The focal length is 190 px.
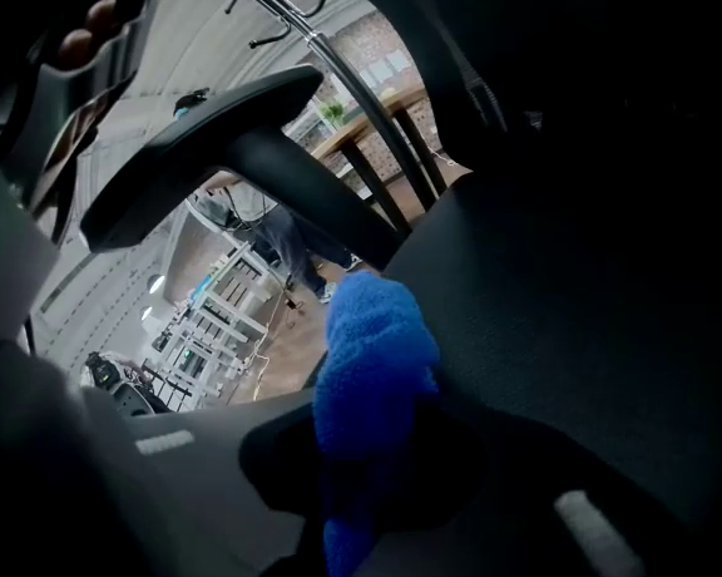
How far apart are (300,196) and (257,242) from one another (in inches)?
81.42

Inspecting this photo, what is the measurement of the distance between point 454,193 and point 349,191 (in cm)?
14.0

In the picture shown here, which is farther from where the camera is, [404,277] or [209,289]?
[209,289]

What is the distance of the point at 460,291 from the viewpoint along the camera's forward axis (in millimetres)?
124

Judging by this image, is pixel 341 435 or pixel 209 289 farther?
pixel 209 289

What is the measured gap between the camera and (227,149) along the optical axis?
11.9 cm

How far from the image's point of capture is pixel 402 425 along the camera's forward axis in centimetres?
6.6

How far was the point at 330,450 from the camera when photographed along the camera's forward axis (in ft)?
0.208

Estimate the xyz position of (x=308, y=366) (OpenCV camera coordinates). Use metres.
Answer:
(-0.323, 0.482, 1.101)

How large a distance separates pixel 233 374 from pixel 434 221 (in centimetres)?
227.5

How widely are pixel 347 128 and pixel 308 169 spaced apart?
21.51 inches

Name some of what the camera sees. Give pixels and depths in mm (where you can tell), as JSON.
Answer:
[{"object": "fuzzy blue cloth", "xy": [372, 348]}, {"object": "wooden floor", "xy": [295, 338], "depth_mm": 1420}]

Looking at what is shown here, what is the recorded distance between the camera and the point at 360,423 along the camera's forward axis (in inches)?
2.55

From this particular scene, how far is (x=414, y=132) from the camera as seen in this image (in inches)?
31.41

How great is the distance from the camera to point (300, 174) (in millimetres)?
156

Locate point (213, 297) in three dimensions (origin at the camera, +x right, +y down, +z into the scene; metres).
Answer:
(-1.402, 0.085, 1.556)

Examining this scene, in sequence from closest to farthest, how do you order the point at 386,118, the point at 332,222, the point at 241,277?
the point at 332,222
the point at 386,118
the point at 241,277

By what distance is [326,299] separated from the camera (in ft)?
4.795
